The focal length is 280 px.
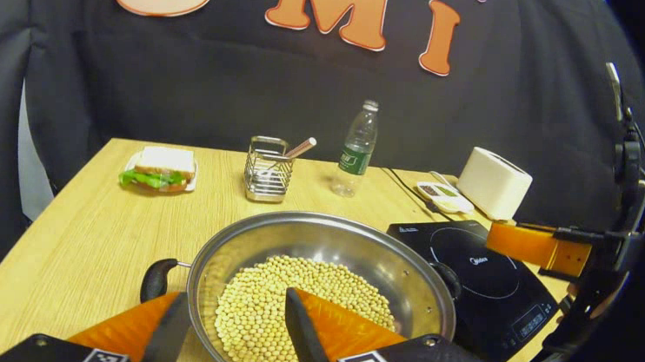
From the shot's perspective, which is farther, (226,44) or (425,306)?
(226,44)

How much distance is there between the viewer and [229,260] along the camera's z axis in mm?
262

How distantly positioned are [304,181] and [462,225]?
0.354m

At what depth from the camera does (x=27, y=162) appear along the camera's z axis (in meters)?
0.446

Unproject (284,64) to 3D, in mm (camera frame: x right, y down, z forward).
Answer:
(-83, -346, 668)

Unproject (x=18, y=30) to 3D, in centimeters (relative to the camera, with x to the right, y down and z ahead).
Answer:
(-67.1, -41.4, 24.5)

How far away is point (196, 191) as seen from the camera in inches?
17.31

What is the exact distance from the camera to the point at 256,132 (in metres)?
0.751

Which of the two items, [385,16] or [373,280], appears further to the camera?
[385,16]

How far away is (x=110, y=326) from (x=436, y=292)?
0.977 feet

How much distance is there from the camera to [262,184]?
47.7 cm

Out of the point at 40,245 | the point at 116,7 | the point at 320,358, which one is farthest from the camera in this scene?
the point at 116,7

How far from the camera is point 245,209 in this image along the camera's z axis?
442 mm

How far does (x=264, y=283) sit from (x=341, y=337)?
7.96 inches

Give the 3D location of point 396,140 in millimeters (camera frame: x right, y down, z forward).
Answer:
(256, -147, 907)

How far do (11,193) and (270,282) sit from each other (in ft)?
2.295

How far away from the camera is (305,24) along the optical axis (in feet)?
2.036

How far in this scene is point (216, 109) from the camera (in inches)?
26.67

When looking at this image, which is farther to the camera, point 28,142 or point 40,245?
point 28,142

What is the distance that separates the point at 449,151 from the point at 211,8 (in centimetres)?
97.7

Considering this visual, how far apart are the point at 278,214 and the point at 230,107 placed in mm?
497

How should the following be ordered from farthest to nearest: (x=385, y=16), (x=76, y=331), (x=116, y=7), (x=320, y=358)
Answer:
(x=385, y=16)
(x=116, y=7)
(x=76, y=331)
(x=320, y=358)

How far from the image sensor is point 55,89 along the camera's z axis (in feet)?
1.385
